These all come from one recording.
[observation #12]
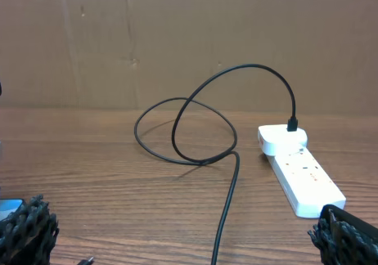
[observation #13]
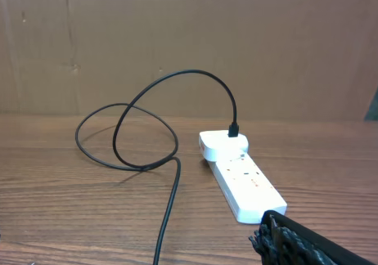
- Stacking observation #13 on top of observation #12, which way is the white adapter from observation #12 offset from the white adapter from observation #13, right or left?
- Right.
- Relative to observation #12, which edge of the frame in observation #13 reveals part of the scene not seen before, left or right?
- Right.
